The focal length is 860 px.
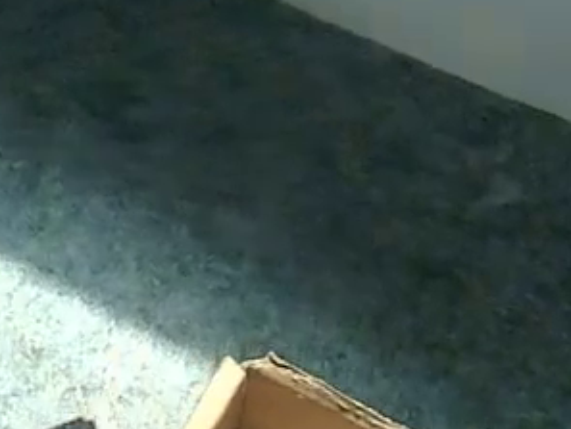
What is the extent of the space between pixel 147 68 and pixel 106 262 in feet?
0.229

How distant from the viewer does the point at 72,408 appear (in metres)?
0.211

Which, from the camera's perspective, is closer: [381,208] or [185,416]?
[185,416]

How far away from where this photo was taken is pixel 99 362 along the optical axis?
219mm

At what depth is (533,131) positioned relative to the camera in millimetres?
284

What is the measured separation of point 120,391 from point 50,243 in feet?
0.155

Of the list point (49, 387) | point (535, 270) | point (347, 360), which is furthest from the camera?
point (535, 270)

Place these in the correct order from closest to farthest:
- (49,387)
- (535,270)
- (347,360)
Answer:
(49,387)
(347,360)
(535,270)

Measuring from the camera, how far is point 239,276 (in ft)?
0.786

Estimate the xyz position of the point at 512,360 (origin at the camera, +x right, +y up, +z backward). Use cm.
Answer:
(6.1, -4.0, -24.3)

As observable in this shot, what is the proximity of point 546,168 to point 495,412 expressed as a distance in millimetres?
83

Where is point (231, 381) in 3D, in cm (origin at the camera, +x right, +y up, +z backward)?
(-1.1, -3.5, -18.1)

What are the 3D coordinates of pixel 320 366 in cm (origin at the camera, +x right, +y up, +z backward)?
(0.9, -4.0, -23.1)

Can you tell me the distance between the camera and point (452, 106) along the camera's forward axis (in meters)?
0.284

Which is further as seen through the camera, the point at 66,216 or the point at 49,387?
the point at 66,216

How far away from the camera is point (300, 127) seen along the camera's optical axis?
0.270 metres

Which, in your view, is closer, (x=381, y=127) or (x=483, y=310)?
(x=483, y=310)

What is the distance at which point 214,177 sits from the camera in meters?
0.255

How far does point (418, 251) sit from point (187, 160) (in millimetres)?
72

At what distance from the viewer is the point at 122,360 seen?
220 mm

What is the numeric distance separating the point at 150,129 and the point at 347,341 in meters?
0.086

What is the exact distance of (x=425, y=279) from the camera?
0.250 meters

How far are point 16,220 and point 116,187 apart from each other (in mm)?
30
